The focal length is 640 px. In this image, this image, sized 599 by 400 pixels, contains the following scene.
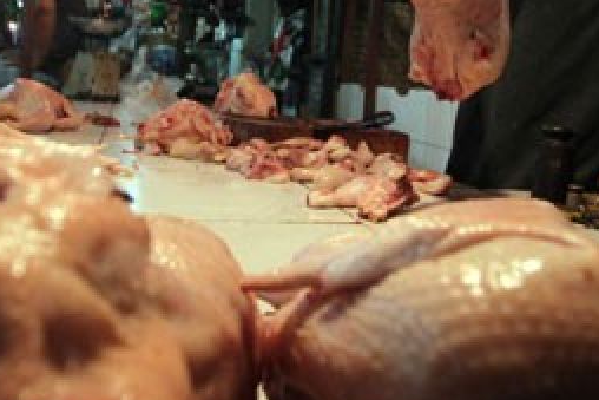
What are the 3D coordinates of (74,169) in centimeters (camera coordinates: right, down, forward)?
(-23, -3, 64)

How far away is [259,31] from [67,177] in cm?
1142

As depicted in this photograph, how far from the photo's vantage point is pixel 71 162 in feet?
2.14

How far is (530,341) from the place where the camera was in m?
0.61

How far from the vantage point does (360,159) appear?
3.63m

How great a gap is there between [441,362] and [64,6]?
26.2 feet

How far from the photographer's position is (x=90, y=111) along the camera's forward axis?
20.9 ft

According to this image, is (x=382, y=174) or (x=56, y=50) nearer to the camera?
(x=382, y=174)

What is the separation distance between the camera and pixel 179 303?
2.25 feet

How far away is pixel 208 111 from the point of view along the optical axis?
4.59 m

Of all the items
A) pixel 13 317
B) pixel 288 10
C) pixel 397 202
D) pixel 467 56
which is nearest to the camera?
pixel 13 317

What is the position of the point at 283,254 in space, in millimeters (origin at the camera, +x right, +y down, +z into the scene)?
(-52, 167, 2074)

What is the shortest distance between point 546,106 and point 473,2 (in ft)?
5.87

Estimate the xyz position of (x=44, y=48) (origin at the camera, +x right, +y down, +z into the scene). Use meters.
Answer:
(-2.91, -1.74, 7.17)

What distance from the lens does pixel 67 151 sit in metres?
0.70

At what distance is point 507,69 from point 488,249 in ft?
10.8

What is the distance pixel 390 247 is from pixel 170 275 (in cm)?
25

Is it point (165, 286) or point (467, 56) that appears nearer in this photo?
point (165, 286)

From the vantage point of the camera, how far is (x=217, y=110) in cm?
522

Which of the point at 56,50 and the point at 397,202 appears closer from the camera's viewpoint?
the point at 397,202

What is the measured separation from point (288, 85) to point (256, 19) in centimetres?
211

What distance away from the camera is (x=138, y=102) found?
6.10 metres

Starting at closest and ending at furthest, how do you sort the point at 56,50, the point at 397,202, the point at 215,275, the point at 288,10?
the point at 215,275 < the point at 397,202 < the point at 56,50 < the point at 288,10
